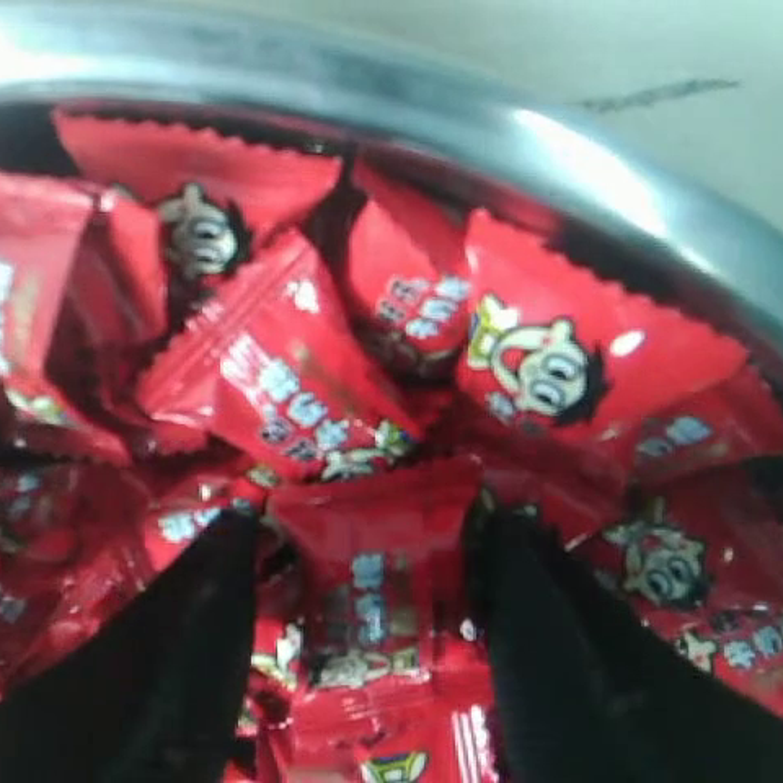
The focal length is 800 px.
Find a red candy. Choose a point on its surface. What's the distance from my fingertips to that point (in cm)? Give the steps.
Where the fingertips would meet: at (373, 571), depth ≈ 12.0 cm
Red candy: at (294, 395), depth ≈ 10.0 cm
Ahead = object depth - fingertip depth = 10.0 - 12.0 = -2.0 cm
Right of the fingertips ≈ -1.0 cm
Down from the fingertips ≈ -2.7 cm
Straight-line distance = sqrt(ahead^2 + right^2 + down^2) = sqrt((-2.0)^2 + (-1.0)^2 + (-2.7)^2) = 3.5 cm
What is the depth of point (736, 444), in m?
0.103
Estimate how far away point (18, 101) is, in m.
0.075
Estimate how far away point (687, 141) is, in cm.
10.8
